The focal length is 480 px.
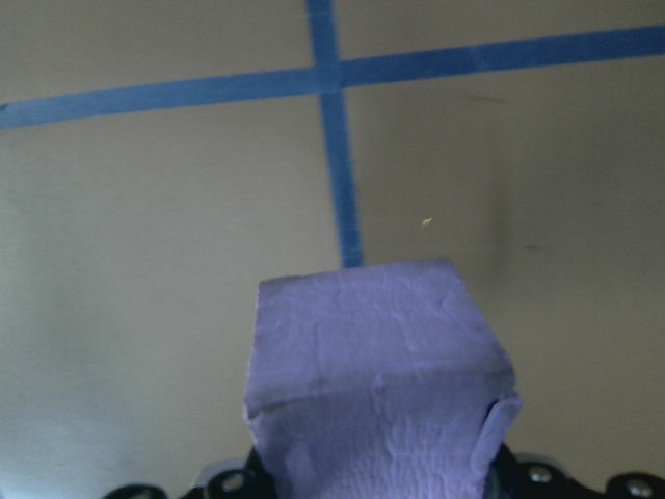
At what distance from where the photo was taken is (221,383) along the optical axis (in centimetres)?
24.1

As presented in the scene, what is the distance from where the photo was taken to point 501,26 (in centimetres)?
17.0

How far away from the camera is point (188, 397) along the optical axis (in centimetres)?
24.7

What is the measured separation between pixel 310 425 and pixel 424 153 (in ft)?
0.391

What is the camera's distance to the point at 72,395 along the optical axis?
0.254 m

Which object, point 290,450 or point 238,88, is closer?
point 290,450

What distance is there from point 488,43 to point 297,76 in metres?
0.071

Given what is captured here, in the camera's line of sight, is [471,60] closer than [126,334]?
Yes

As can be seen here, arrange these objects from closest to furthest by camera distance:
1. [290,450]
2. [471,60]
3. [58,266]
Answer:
[290,450]
[471,60]
[58,266]

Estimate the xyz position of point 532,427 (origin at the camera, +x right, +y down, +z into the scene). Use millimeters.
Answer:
(95, 87, 232)

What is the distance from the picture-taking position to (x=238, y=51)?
182 millimetres

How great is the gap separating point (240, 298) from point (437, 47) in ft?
0.442

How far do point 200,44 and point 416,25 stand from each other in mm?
81

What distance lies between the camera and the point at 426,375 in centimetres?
10.5

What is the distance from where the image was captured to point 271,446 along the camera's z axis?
109 millimetres

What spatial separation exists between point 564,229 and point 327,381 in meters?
0.134

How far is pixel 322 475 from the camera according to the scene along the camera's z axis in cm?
11.5

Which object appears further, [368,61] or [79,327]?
[79,327]

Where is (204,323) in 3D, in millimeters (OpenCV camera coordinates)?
(-63, 36, 229)

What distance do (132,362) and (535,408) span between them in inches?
7.83

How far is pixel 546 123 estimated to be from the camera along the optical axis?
0.180 metres

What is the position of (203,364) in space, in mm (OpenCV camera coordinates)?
(-66, 57, 238)

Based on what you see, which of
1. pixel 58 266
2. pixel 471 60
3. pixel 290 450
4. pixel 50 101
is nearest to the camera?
pixel 290 450
